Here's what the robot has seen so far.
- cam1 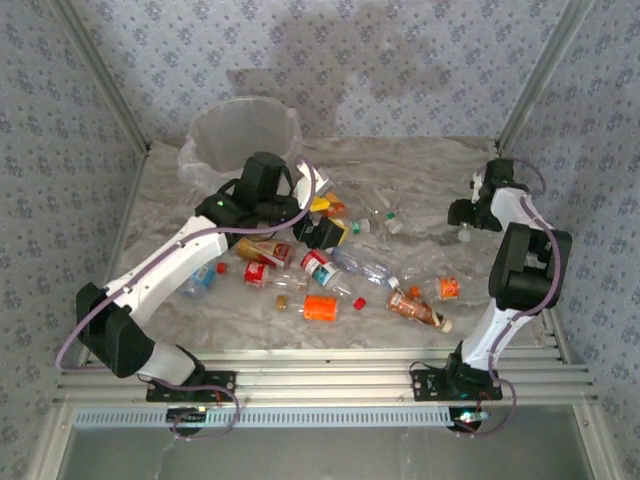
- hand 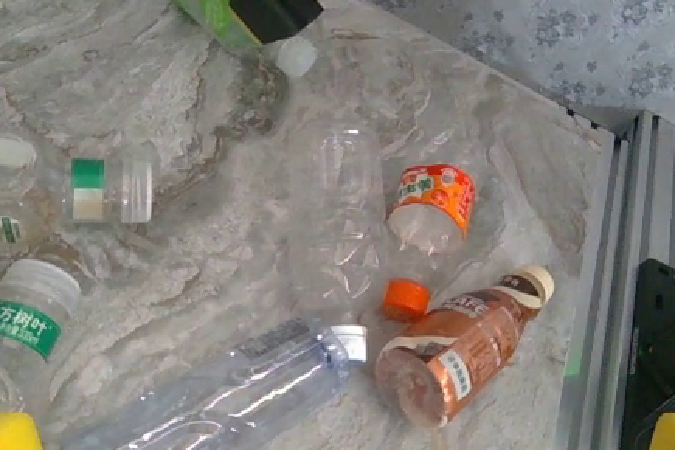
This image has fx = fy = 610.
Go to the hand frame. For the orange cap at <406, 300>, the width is 3cm.
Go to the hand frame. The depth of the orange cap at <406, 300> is 41cm.
